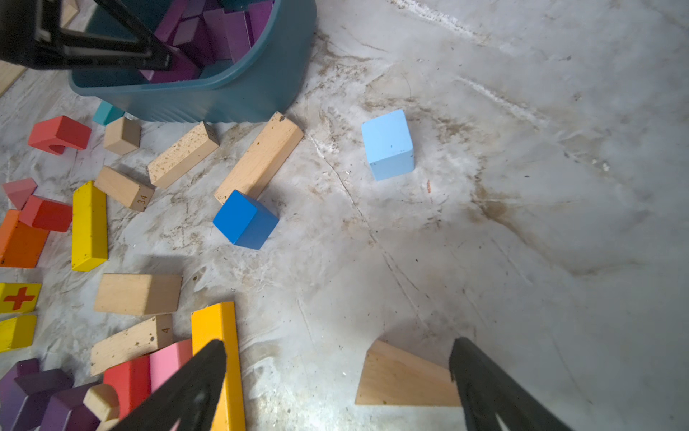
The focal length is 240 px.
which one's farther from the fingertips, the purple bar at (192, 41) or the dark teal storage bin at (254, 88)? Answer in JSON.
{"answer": "purple bar"}
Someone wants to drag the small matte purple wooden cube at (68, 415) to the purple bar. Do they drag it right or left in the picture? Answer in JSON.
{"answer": "right"}
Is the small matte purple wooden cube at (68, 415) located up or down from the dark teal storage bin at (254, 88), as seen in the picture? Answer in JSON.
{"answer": "down"}
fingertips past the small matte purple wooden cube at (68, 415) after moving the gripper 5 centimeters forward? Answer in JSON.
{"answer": true}
